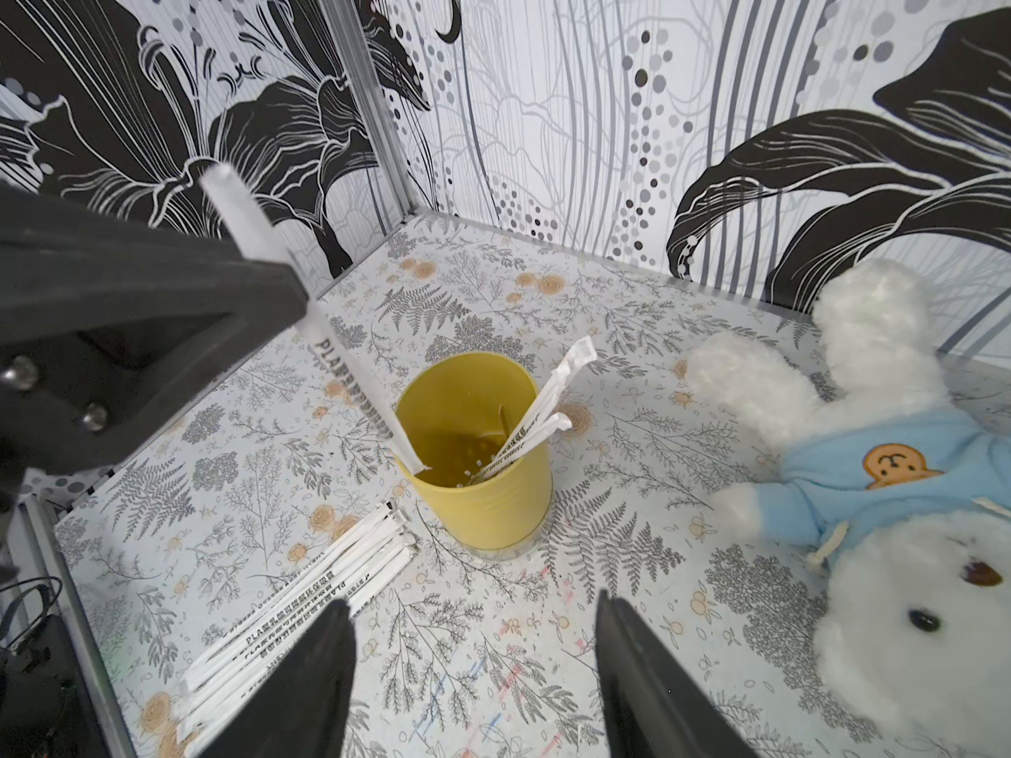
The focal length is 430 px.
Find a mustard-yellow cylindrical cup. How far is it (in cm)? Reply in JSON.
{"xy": [487, 505], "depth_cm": 29.5}
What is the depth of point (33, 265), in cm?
8.6
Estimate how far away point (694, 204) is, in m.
0.514
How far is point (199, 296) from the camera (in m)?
0.102
